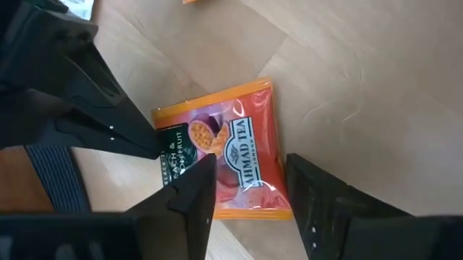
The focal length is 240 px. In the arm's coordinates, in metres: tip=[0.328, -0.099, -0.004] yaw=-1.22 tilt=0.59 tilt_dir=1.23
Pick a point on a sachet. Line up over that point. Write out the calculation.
Sachet: pixel (225, 155)
Where the gripper would land: (254, 167)
Gap right in the image ≈ -0.015 m
Gap up in the image ≈ 0.005 m
Image right, in the arm's axes = (cos(yaw), sin(yaw)) = (cos(-1.22), sin(-1.22)) = (0.344, -0.939)
Image up, in the arm's axes = (-sin(yaw), cos(yaw)) = (0.939, 0.344)
Move = gap right × image right + gap up × image up = -0.015 × (0.344, -0.939) + 0.005 × (0.939, 0.344) = (0.000, 0.016) m
New position = tip + move = (0.328, -0.099) + (0.000, 0.016) = (0.328, -0.083) m
Length of the move = √(0.000² + 0.016²) = 0.016 m
Already lined up (within 0.02 m)? 0.016 < 0.02, so yes
